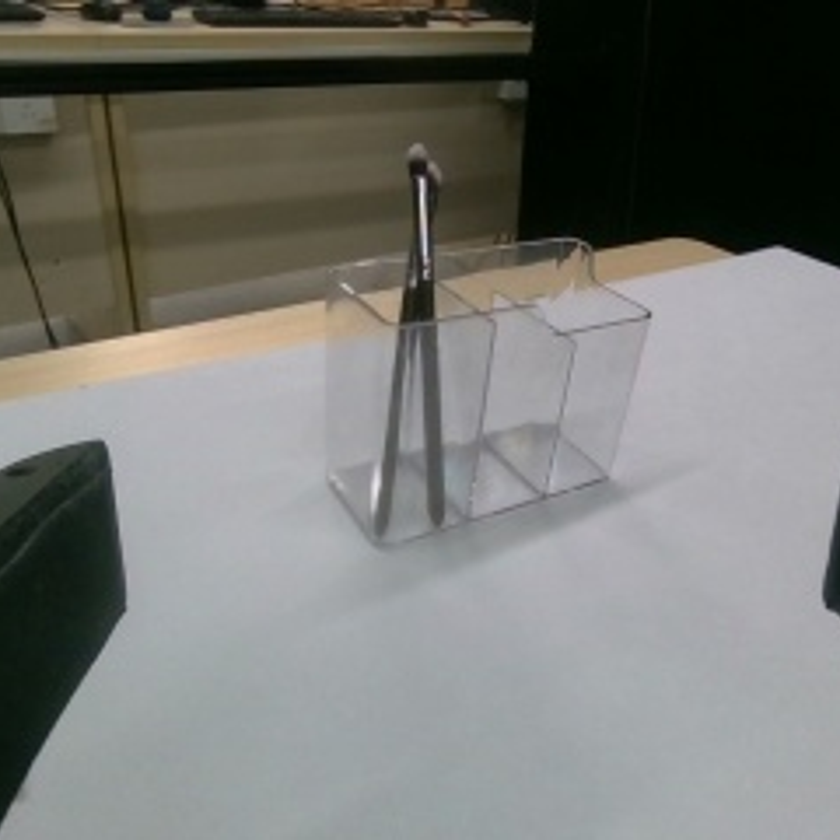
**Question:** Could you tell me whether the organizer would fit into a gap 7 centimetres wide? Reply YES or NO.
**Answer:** NO

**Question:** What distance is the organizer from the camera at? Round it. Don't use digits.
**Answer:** twenty-nine centimetres

